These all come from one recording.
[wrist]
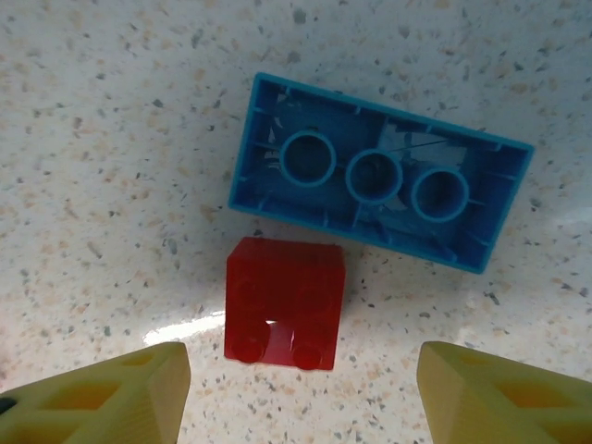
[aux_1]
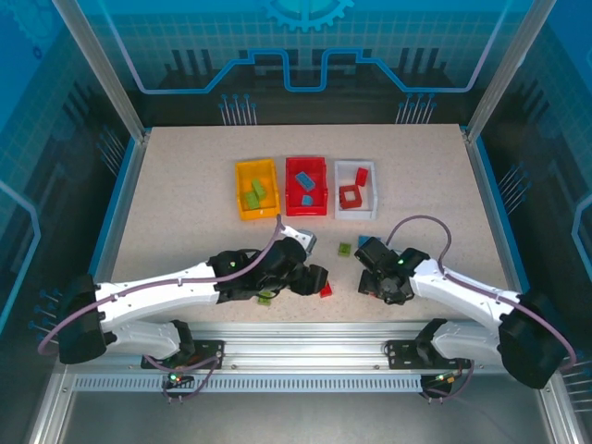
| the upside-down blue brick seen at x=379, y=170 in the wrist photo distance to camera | 9.6 cm |
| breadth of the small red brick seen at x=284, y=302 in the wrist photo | 3.1 cm |
